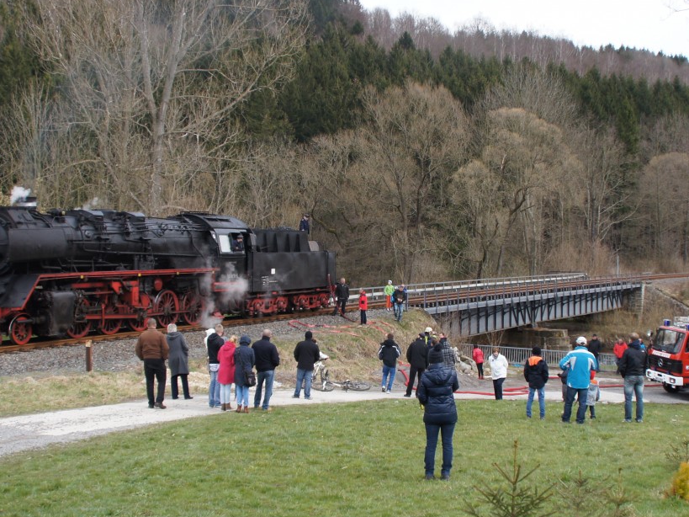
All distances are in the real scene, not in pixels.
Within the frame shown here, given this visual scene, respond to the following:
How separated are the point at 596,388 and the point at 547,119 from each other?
52885mm

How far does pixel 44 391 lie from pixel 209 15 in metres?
31.8

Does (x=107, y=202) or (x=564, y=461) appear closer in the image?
(x=564, y=461)

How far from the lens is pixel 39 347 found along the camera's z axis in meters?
22.8

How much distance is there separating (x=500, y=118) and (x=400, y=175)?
8.68 metres

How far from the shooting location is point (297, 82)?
65.5 m

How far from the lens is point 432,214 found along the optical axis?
58.6 m

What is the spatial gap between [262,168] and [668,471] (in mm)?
45841

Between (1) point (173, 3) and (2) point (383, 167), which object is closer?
(1) point (173, 3)

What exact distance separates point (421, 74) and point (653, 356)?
48.2m

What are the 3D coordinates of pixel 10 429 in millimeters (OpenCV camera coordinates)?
(-6502, 3333, 15485)

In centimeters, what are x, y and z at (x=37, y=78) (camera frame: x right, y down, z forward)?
(-2082, -1220, 5448)

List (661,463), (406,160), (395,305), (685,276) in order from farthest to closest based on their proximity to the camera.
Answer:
1. (685,276)
2. (406,160)
3. (395,305)
4. (661,463)

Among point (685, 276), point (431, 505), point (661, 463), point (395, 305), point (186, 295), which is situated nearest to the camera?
point (431, 505)

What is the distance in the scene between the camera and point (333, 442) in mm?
13309

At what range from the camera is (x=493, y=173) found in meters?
55.4

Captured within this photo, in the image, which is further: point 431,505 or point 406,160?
point 406,160

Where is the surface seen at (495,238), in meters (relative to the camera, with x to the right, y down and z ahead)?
(11.31, -1.49, 57.42)

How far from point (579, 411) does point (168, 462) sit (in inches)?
343

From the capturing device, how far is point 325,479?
11.3 m

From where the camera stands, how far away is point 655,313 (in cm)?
5991

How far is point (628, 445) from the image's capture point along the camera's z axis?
529 inches

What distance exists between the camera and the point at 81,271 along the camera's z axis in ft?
81.0
